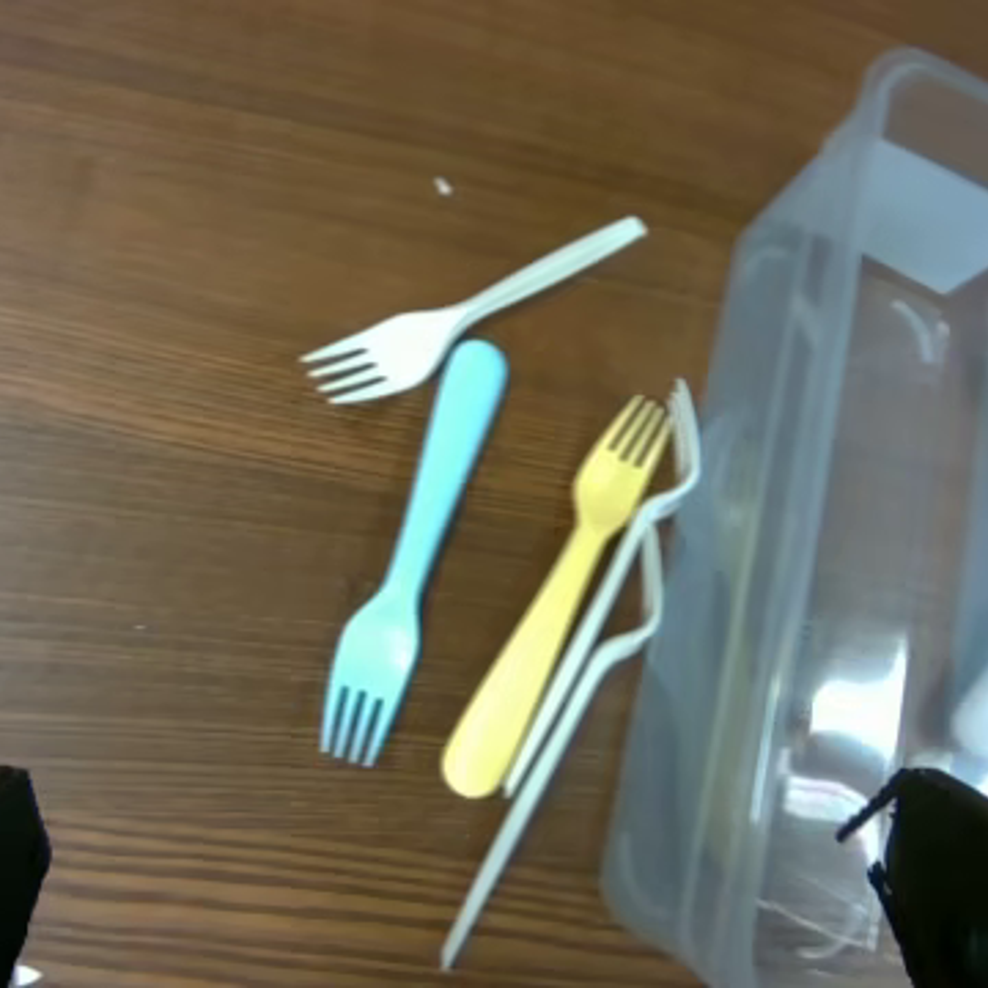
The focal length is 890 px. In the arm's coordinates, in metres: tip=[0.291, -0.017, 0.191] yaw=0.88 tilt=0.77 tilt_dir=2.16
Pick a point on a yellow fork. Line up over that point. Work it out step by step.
Yellow fork: at (616, 470)
Spot straight below the gripper: (291, 767)
Offset right in the picture ≈ 0.115 m
Offset up in the picture ≈ 0.108 m
Picture right, in the arm's axes = (cos(yaw), sin(yaw)) = (cos(0.88), sin(0.88)) = (0.637, 0.771)
Picture up, in the arm's axes = (-sin(yaw), cos(yaw)) = (-0.771, 0.637)
Move = offset right × picture right + offset up × picture up = 0.115 × (0.637, 0.771) + 0.108 × (-0.771, 0.637) = (-0.010, 0.157) m
New position = tip + move = (0.291, -0.017) + (-0.010, 0.157) = (0.281, 0.140) m
Distance to move = √((-0.010)² + 0.157²) = 0.157 m
Lined up before moving (within 0.02 m)? 0.157 ≥ 0.02, so no
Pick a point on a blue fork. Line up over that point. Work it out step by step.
Blue fork: at (377, 643)
Spot straight below the gripper: (291, 767)
Offset right in the picture ≈ 0.027 m
Offset up in the picture ≈ 0.040 m
Picture right, in the arm's axes = (cos(yaw), sin(yaw)) = (cos(0.88), sin(0.88)) = (0.637, 0.771)
Picture up, in the arm's axes = (-sin(yaw), cos(yaw)) = (-0.771, 0.637)
Move = offset right × picture right + offset up × picture up = 0.027 × (0.637, 0.771) + 0.040 × (-0.771, 0.637) = (-0.014, 0.046) m
New position = tip + move = (0.291, -0.017) + (-0.014, 0.046) = (0.277, 0.029) m
Distance to move = √((-0.014)² + 0.046²) = 0.048 m
Lined up before moving (within 0.02 m)? 0.048 ≥ 0.02, so no
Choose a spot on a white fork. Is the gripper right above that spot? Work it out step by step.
White fork: at (377, 360)
Spot straight below the gripper: (291, 767)
Offset right in the picture ≈ 0.023 m
Offset up in the picture ≈ 0.142 m
Picture right, in the arm's axes = (cos(yaw), sin(yaw)) = (cos(0.88), sin(0.88)) = (0.637, 0.771)
Picture up, in the arm's axes = (-sin(yaw), cos(yaw)) = (-0.771, 0.637)
Move = offset right × picture right + offset up × picture up = 0.023 × (0.637, 0.771) + 0.142 × (-0.771, 0.637) = (-0.095, 0.108) m
New position = tip + move = (0.291, -0.017) + (-0.095, 0.108) = (0.196, 0.091) m
Distance to move = √((-0.095)² + 0.108²) = 0.144 m
Lined up (within 0.02 m)? 0.144 ≥ 0.02, so no
